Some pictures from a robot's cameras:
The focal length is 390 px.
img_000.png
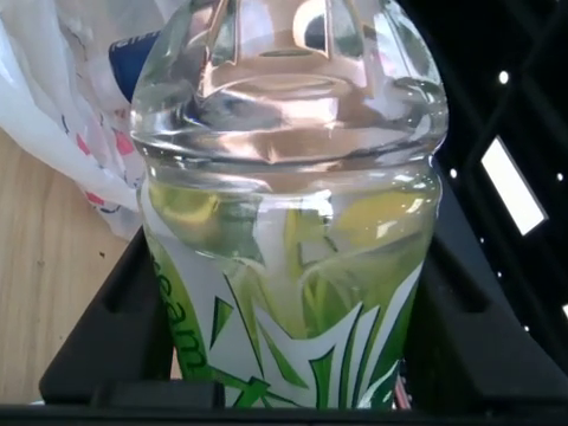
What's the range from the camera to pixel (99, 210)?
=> Approximately 26 cm.
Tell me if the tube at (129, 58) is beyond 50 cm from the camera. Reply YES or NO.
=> NO.
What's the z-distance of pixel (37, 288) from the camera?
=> Approximately 18 cm.
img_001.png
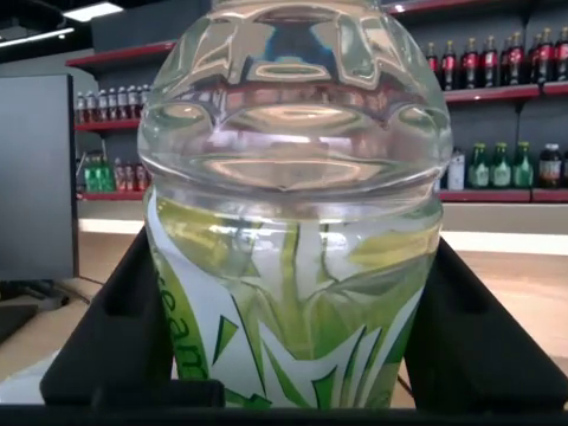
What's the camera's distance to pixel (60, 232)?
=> Approximately 48 cm.
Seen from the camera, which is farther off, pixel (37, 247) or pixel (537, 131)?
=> Pixel (537, 131).
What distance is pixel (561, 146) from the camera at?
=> Approximately 159 cm.
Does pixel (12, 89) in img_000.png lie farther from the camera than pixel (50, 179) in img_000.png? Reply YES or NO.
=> NO.
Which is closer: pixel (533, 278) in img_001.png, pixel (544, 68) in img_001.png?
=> Pixel (533, 278) in img_001.png.
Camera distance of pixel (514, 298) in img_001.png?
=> Approximately 46 cm.
